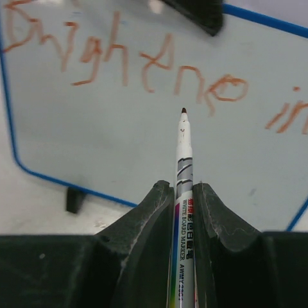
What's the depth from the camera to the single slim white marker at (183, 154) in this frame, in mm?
150 millimetres
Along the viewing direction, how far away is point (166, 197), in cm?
11.3 centimetres
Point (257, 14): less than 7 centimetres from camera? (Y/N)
N
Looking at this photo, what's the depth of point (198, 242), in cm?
10.1 centimetres
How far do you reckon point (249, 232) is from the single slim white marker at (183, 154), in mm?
78 millimetres
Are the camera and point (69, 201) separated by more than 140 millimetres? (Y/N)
Y
